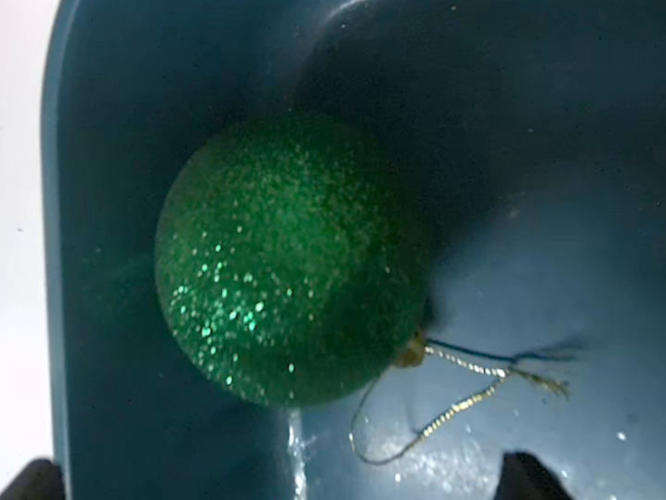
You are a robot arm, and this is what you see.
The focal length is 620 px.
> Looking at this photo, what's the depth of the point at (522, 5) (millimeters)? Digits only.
134
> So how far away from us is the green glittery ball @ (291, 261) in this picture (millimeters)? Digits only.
112
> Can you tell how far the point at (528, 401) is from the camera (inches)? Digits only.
6.0
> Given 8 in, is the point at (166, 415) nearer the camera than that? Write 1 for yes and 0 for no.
1
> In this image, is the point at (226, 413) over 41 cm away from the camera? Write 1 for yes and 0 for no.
0
